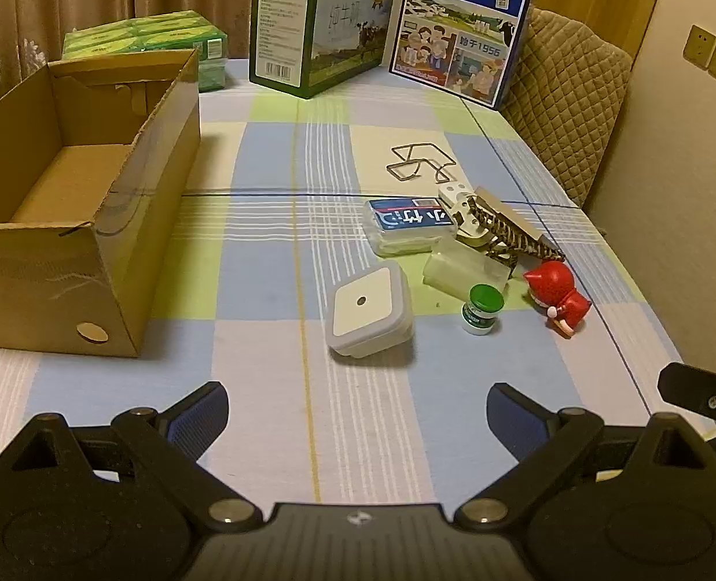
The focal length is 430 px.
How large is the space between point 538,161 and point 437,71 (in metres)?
0.272

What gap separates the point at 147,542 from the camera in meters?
0.049

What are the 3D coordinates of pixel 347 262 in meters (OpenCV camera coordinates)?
(-0.010, -0.026, 0.403)

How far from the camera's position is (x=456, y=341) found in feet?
1.159

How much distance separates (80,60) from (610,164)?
118.2 centimetres

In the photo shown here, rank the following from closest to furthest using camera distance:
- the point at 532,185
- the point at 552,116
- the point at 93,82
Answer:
the point at 93,82, the point at 532,185, the point at 552,116

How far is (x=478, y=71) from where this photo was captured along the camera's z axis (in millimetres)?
689

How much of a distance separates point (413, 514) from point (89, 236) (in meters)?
0.225

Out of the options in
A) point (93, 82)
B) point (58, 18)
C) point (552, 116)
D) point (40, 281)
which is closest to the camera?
point (40, 281)

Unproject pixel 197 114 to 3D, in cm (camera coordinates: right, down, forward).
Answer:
(-19.5, -21.2, 46.7)

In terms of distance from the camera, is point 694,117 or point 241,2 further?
point 241,2

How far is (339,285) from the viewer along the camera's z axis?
37.6 centimetres

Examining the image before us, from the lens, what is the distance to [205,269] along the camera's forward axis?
1.216 ft

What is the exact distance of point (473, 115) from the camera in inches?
27.04

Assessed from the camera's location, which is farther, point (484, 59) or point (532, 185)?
point (484, 59)

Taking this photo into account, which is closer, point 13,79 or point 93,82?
point 93,82

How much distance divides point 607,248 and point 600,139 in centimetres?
59.6

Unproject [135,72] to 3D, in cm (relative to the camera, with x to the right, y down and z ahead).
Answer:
(-26.7, -26.0, 42.0)

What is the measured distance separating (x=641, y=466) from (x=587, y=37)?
992 mm

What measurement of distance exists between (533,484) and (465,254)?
339mm

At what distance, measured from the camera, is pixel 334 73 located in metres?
0.669

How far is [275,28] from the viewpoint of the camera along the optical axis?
0.573 meters

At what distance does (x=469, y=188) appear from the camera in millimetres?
494
